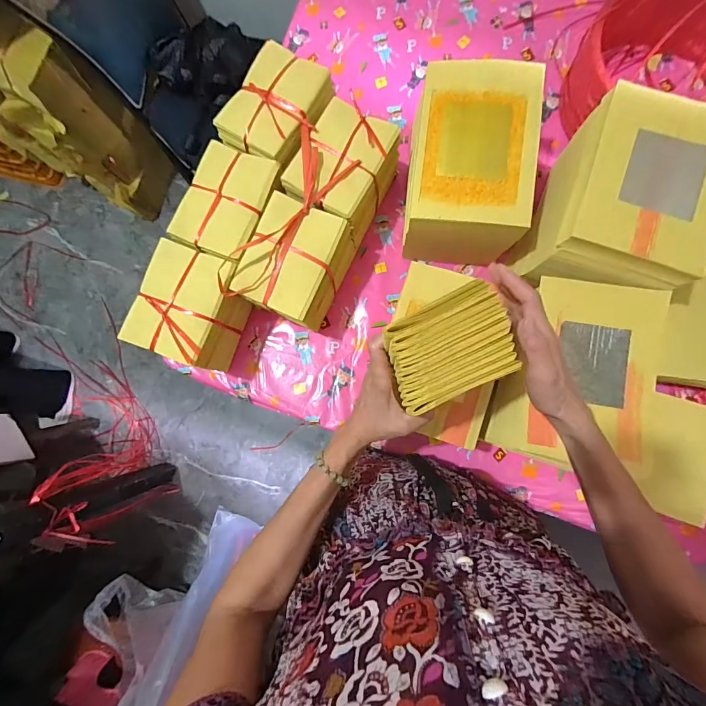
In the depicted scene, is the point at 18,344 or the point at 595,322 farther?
the point at 18,344

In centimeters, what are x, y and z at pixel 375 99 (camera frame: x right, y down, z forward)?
(4.2, -48.1, 71.5)

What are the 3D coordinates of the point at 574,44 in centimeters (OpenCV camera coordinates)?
(40.8, -56.9, 69.5)

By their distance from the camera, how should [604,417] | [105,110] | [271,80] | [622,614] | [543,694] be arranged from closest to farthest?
[543,694] < [622,614] < [604,417] < [271,80] < [105,110]

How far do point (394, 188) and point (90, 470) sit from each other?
1.105m

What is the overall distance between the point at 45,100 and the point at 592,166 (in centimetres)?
127.8

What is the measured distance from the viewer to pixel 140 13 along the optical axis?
95.4 cm

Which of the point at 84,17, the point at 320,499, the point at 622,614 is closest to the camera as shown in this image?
the point at 622,614

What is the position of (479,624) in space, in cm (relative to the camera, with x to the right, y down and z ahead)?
(7.8, 16.7, 23.2)

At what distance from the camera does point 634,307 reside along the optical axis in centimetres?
50.4

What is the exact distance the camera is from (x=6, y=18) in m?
0.838

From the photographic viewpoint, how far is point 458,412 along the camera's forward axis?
20.47 inches

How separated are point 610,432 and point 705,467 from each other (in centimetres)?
15.2

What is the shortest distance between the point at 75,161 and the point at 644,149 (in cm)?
149.3

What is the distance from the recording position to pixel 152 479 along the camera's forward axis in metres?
1.249

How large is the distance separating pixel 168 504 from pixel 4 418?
0.569 meters

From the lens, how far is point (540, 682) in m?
0.199

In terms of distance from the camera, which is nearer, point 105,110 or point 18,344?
point 105,110

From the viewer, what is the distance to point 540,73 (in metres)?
0.514

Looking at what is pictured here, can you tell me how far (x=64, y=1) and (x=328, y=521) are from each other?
117.9cm

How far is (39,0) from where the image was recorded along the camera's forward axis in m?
0.764

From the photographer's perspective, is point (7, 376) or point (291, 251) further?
point (7, 376)

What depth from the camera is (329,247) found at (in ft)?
1.809
